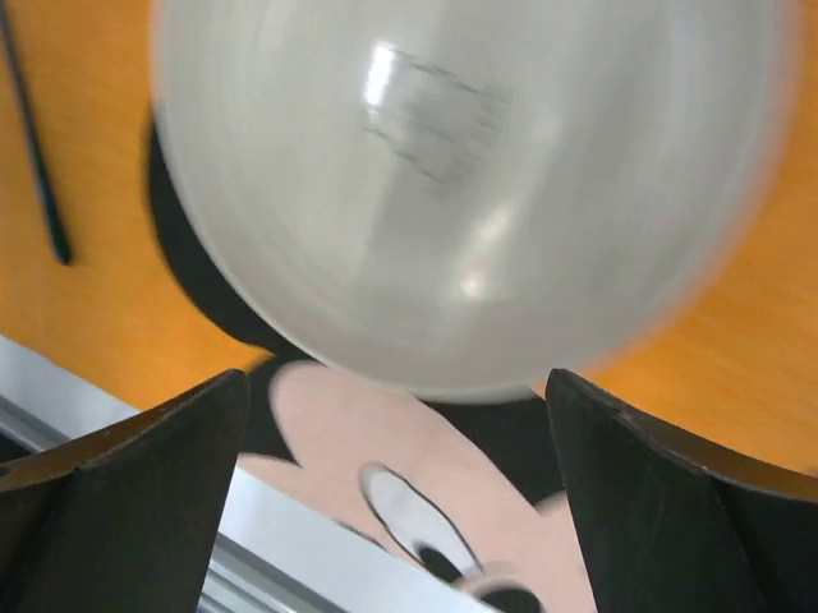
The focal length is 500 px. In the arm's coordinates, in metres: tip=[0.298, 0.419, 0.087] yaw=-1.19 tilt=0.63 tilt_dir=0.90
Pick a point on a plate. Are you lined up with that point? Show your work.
Plate: at (462, 194)
Going straight down, the gripper lands at: (446, 318)
Error right in the image ≈ 0.004 m
Error up in the image ≈ 0.049 m
Image right, in the arm's axes = (cos(yaw), sin(yaw)) = (cos(-1.19), sin(-1.19)) = (0.372, -0.928)
Image up, in the arm's axes = (-sin(yaw), cos(yaw)) = (0.928, 0.372)
Move = error right × image right + error up × image up = 0.004 × (0.372, -0.928) + 0.049 × (0.928, 0.372) = (0.047, 0.015) m
New position = tip + move = (0.298, 0.419) + (0.047, 0.015) = (0.345, 0.434) m
Distance to move = √(0.047² + 0.015²) = 0.049 m
Lined up (within 0.02 m)? 0.049 ≥ 0.02, so no
